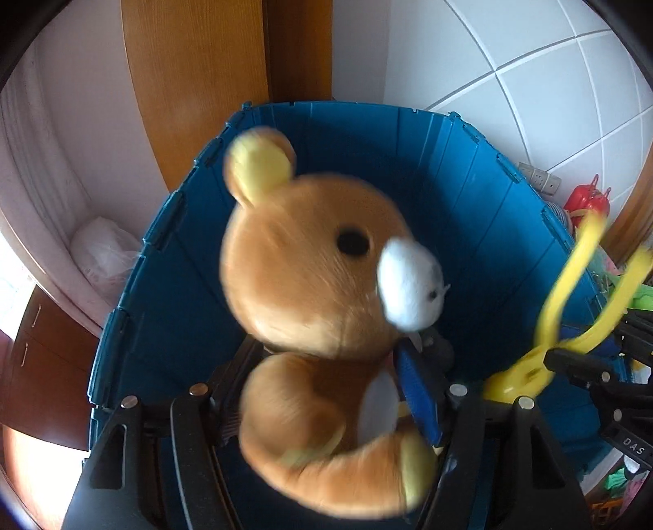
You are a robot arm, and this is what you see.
The nearer to the camera, of the spot at pixel (x=225, y=331) and the spot at pixel (x=167, y=226), is the spot at pixel (x=167, y=226).
The distance between the lens and the spot at pixel (x=278, y=66) is three hundred fifty-eight millimetres.
Measured from the camera, the spot at pixel (x=397, y=167) is four hundred eighty-two millimetres away.
The actual distance between the spot at pixel (x=167, y=226) and the spot at pixel (x=278, y=66) is close to four hundred sixteen millimetres.
Measured in 3D, the distance from the spot at pixel (x=225, y=331) to the spot at pixel (x=397, y=167) is four hundred fifty millimetres.
Seen from the camera, of the spot at pixel (x=404, y=185) and the spot at pixel (x=541, y=244) the further one is the spot at pixel (x=404, y=185).
